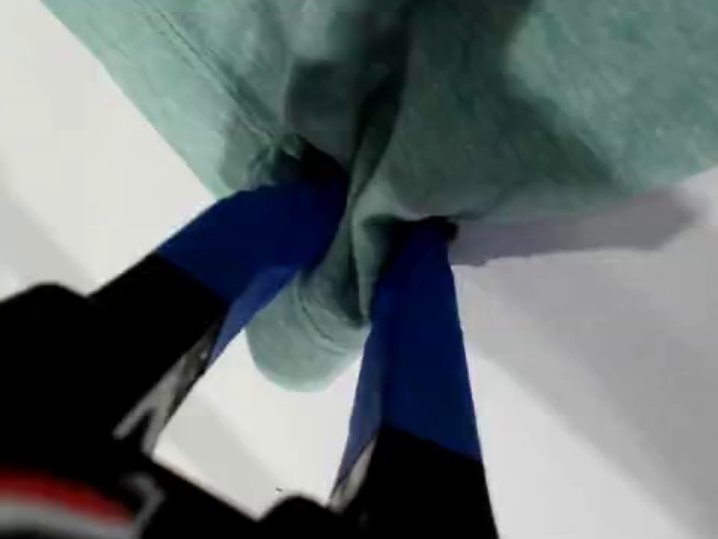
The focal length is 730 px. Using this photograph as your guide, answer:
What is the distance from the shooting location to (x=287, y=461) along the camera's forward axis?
23.3cm

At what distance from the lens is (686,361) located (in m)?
0.133

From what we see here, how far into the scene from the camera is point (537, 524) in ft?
0.575

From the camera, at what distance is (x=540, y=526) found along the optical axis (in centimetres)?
17.5

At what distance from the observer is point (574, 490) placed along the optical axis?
0.536 feet
